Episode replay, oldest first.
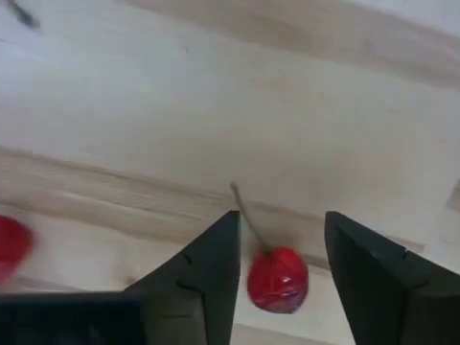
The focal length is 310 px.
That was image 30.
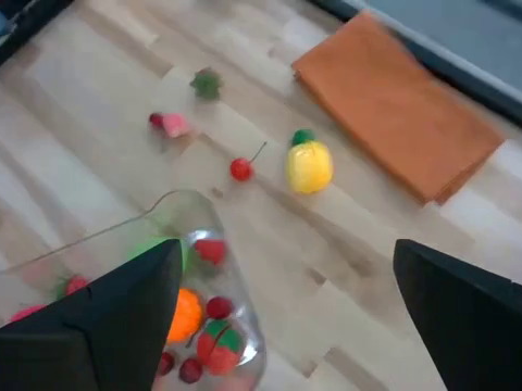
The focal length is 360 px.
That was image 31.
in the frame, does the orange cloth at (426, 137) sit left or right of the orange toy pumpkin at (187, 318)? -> right
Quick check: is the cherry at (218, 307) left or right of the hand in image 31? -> left
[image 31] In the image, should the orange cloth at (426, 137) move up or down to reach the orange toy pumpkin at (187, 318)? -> down
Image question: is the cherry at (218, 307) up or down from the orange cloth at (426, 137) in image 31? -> down
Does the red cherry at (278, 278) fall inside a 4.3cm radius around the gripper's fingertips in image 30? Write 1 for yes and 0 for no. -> 1
